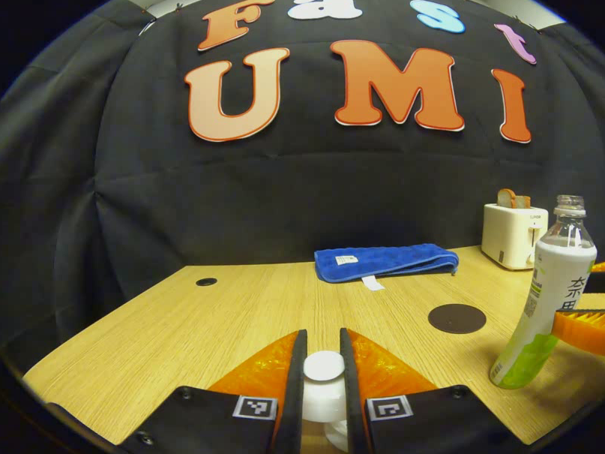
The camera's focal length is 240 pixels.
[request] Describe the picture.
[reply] A gripper with orange fingers is at a wooden table holding a blue towel, a toaster and a bottle, in front of a black cloth with colorful letters.
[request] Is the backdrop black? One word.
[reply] Yes
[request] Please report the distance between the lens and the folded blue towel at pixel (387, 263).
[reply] 0.519 m
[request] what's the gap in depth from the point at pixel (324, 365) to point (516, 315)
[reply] 0.130 m
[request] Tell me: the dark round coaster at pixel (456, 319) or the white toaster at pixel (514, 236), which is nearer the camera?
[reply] The dark round coaster
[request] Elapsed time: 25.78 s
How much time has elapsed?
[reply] 25.78 s
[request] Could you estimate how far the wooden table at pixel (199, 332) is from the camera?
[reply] 0.318 m
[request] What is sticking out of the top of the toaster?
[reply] a slice of bread
